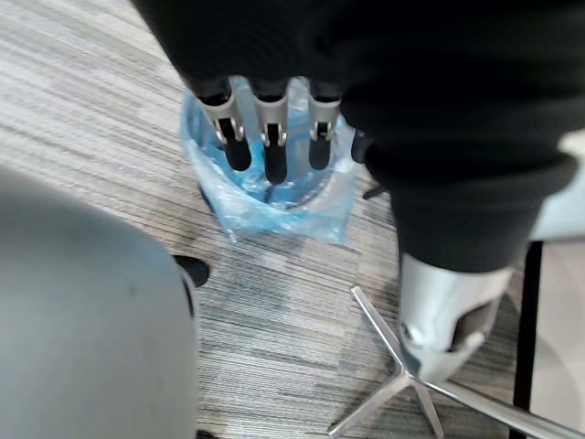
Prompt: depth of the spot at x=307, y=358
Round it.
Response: 61 cm

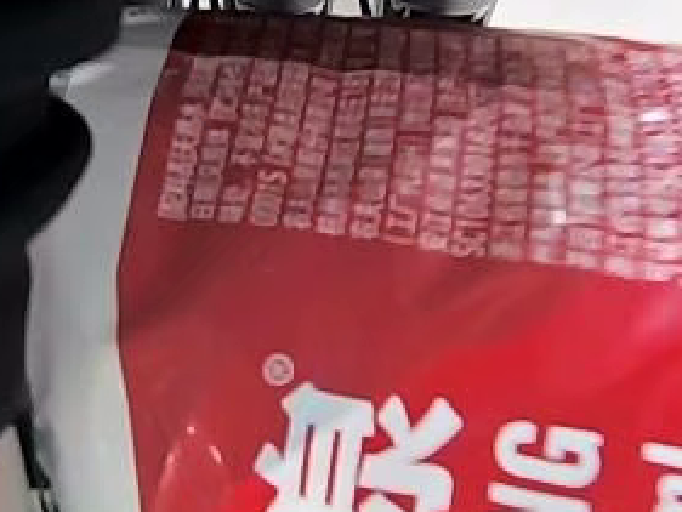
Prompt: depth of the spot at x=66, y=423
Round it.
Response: 7 cm

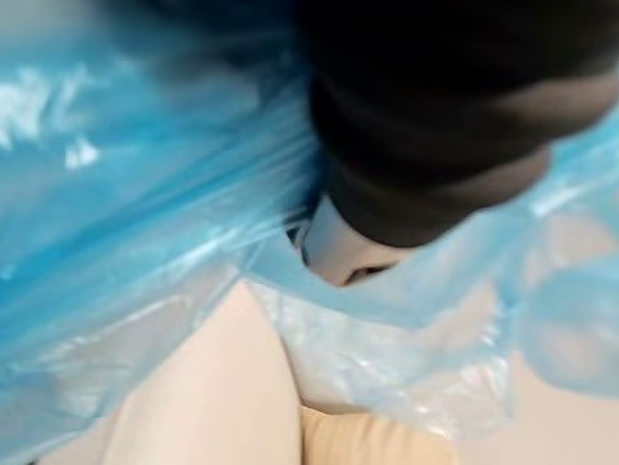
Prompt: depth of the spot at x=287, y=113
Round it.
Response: 8 cm

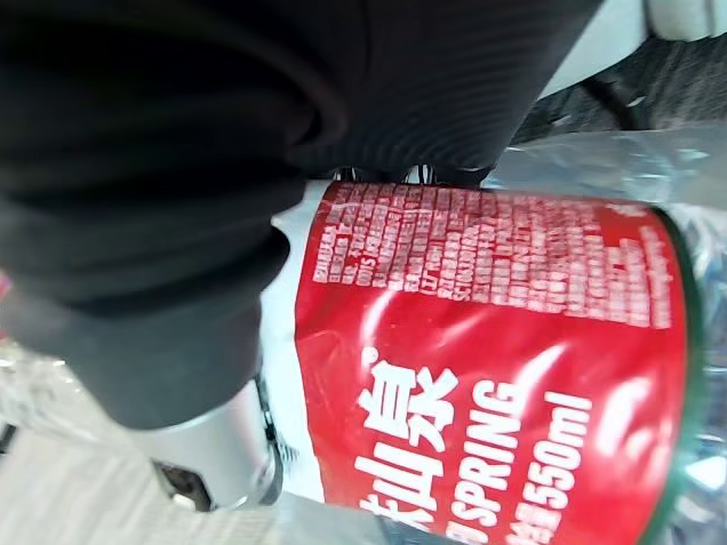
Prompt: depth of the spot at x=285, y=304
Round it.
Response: 7 cm

